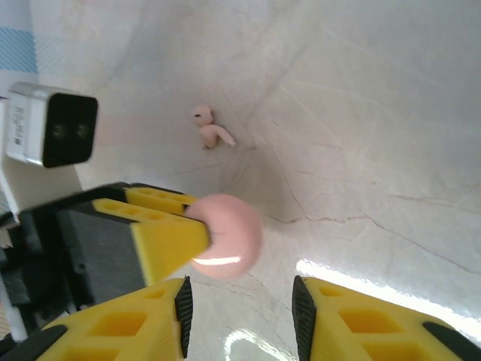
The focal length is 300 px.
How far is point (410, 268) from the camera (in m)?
0.135
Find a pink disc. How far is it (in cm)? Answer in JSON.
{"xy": [233, 222], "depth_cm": 15.6}
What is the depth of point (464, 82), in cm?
11.3
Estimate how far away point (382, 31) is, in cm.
13.1
